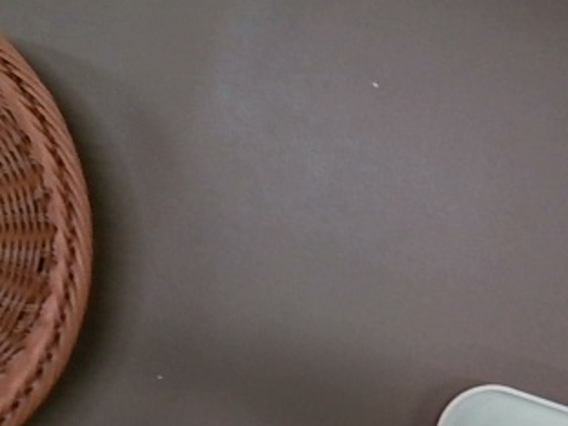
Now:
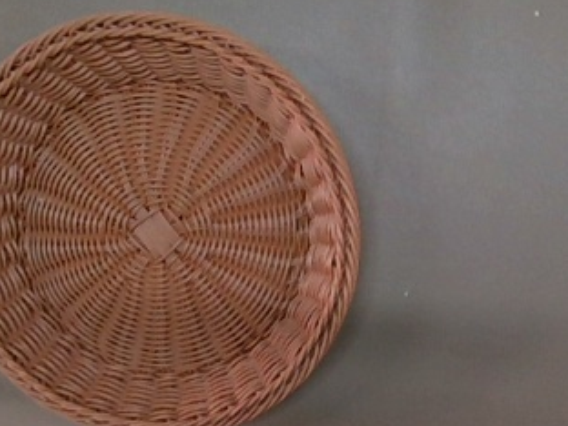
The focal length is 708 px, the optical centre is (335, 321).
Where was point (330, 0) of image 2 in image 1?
[138, 15]
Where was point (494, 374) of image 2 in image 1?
out of view
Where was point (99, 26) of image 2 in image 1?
out of view
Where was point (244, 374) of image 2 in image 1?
out of view
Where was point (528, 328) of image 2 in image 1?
out of view
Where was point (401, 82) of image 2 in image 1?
[202, 127]
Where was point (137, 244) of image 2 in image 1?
out of view
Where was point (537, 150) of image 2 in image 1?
[347, 243]
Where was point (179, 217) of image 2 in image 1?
out of view
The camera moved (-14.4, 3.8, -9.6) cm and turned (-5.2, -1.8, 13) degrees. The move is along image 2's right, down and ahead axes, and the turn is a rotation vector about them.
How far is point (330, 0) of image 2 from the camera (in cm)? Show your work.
Match in image 1: (138, 15)
Lens distortion: small
Without the rotation = (138, 15) rotated by (5.2, 1.8, -13) degrees = (81, -8)
Disparity in x = 81 − 330 = -249 px
Pixels from centre = 81 − 335 = -254 px
Depth = (focal length × move right − pixels from centre × move ahead) / disparity = (708 × (-14.4) − (-254) × (-9.6)) / (-249) = (-10195.2 − 2438.4) / (-249) = -12633.6 / (-249) = 50.7 cm
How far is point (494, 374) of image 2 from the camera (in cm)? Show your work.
Match in image 1: out of view, so can't triangulate
Depth by eye ≈ 55.2 cm
